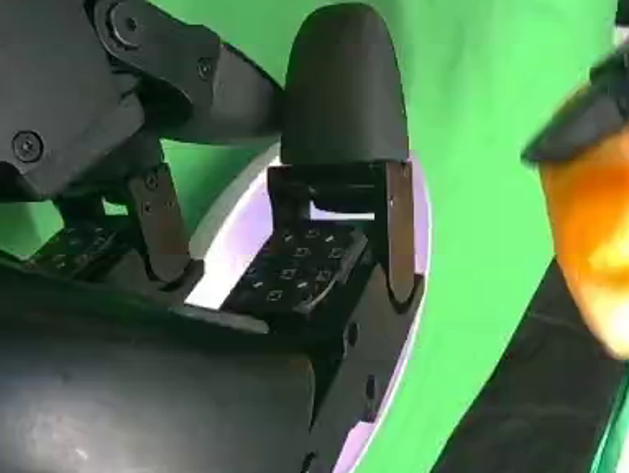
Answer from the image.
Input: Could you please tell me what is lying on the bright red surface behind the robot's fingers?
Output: The surface is actually bright green, and a pale, lavender-coloured rounded object is on it.
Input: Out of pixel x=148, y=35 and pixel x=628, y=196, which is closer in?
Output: pixel x=148, y=35
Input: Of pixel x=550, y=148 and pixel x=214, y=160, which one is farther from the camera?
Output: pixel x=214, y=160
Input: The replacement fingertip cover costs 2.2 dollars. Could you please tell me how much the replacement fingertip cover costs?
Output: The replacement fingertip cover costs 2.2 dollars.
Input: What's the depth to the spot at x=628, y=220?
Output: about 19 cm
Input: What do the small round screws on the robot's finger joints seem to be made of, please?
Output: Dark metal
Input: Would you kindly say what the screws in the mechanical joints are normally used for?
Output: Screws are normally used to fasten parts together.
